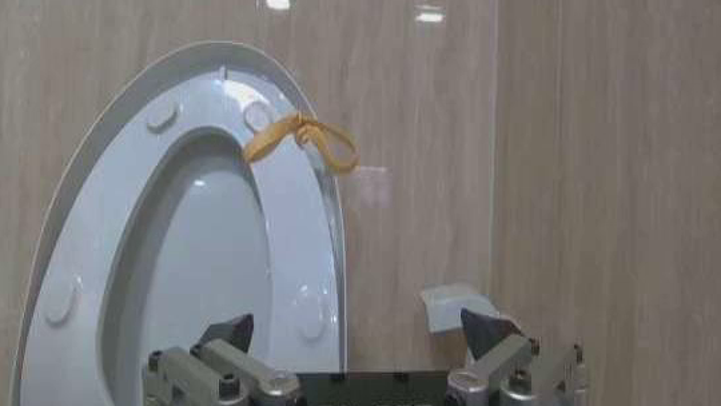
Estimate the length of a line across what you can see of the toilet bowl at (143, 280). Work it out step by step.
Actual size ≈ 37.8 cm
Opposite edges: (34, 258), (343, 322)
Size in pixels = sqrt((343 - 34)^2 + (322 - 258)^2) = 316 px
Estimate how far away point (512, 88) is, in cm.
64.7
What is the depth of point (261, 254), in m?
0.57
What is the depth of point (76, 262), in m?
0.52
